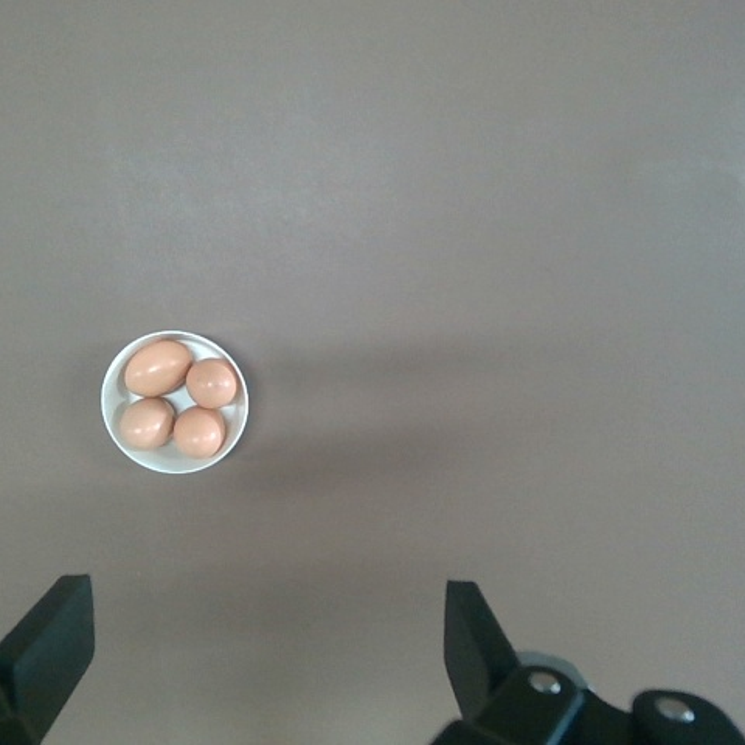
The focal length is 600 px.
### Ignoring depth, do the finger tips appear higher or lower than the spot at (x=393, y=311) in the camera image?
Lower.

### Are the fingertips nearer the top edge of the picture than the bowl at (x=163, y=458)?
Nope.

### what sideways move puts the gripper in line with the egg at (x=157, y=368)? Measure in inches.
4.5 to the left

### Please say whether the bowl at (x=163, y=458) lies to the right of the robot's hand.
Nope.

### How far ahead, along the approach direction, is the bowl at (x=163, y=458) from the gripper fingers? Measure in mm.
337

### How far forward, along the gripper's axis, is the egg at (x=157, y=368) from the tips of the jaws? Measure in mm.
334

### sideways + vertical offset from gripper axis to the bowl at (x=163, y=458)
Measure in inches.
4.4 to the left / 2.0 down

